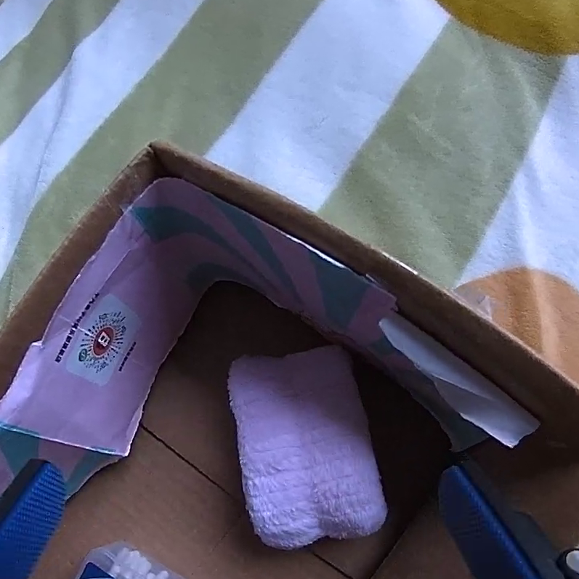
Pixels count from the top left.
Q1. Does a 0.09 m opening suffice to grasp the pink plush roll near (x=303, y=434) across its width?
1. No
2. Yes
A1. 2.

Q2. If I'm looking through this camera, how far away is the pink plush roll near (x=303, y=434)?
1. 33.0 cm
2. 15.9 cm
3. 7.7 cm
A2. 2.

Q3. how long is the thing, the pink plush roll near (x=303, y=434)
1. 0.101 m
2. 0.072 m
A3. 2.

